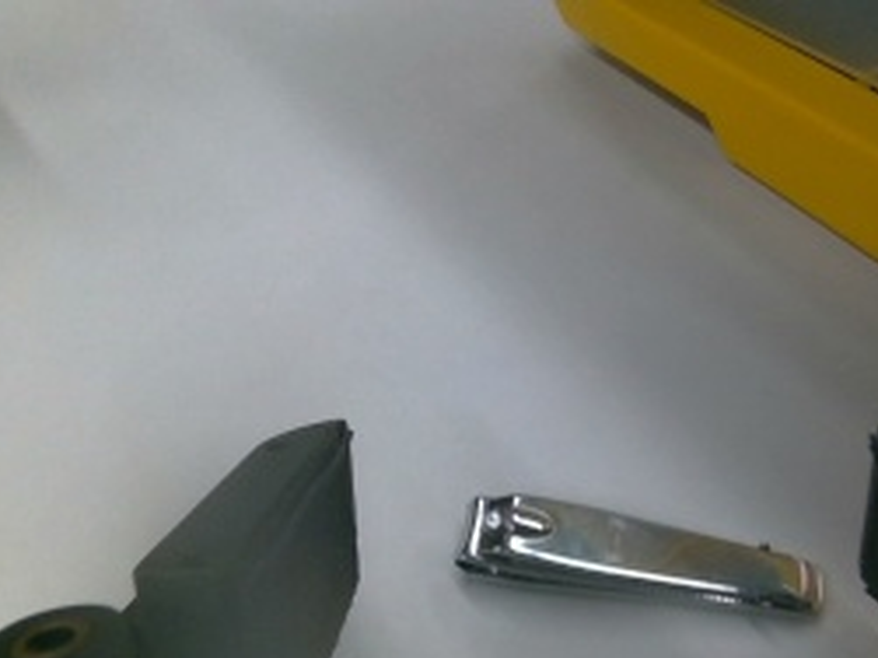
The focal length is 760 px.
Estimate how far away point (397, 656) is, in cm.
12.0
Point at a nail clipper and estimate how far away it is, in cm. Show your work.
Location: (638, 558)
Edge pixels: (470, 530), (820, 580)
Span in the image = sqrt((820 - 470)^2 + (580 - 530)^2) = 354 px
True span ≈ 5.6 cm
Distance = focal length * true span / span in the image = 760 * 5.6 / 354 = 12.0 cm
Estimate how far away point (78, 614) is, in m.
0.06
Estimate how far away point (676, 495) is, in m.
0.13
